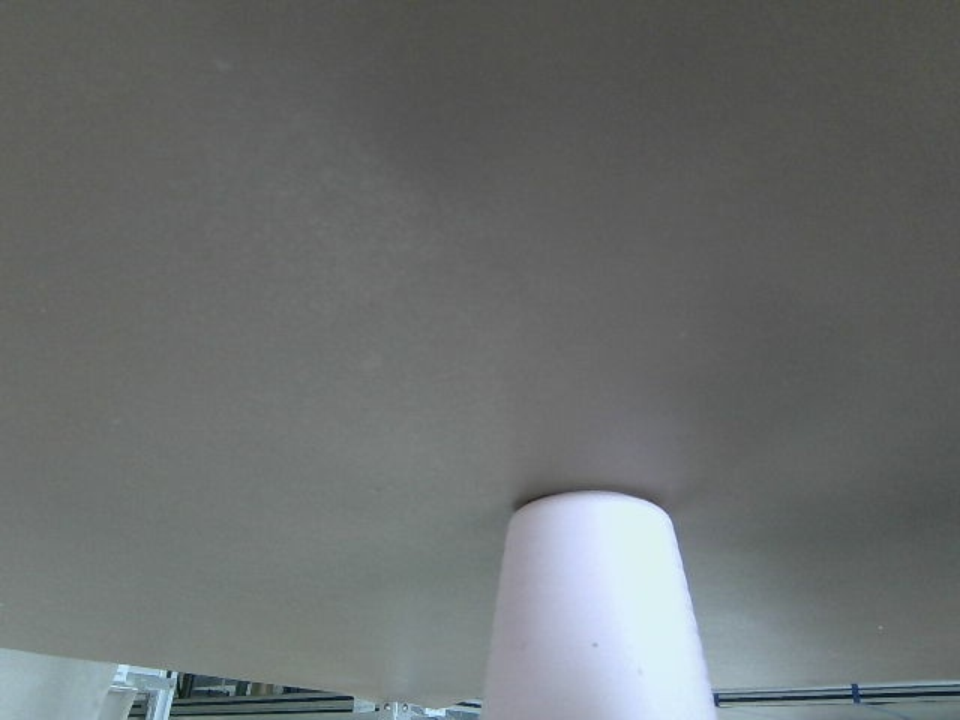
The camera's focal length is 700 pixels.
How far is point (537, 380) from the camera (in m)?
0.163
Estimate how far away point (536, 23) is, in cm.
8.3
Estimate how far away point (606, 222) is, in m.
0.114
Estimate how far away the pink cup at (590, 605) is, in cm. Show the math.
Real size ≈ 6.0 cm
Edges: (497, 605), (692, 605)
Apparent size = 692 - 497 = 195 px
Distance from the camera = focal length · real size / apparent size = 700 · 6.0 / 195 = 21.5 cm
